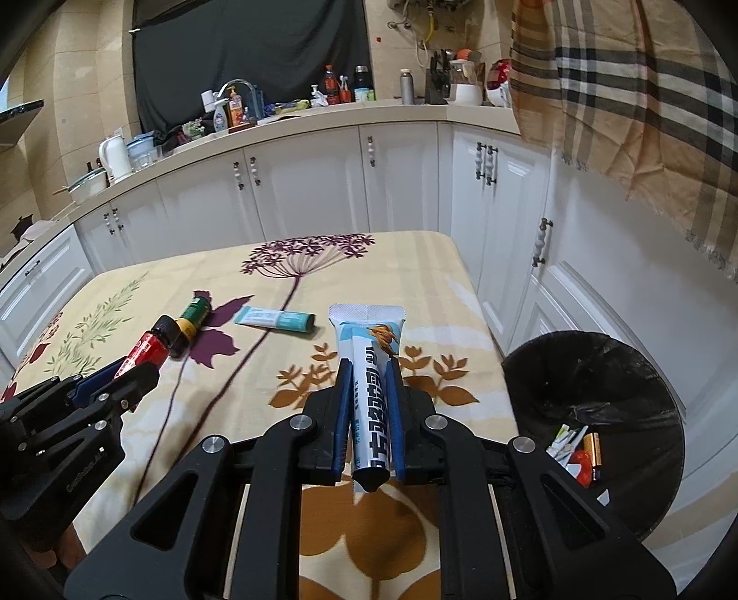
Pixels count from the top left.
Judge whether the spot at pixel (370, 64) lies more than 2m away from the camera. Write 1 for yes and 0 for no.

0

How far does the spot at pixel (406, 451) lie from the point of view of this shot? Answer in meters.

0.070m

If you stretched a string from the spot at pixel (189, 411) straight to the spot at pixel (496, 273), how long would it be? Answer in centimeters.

83.7cm

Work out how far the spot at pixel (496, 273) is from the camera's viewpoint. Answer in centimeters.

80.6cm

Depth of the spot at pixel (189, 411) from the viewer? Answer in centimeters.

17.2cm

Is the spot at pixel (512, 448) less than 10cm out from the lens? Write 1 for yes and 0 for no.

1

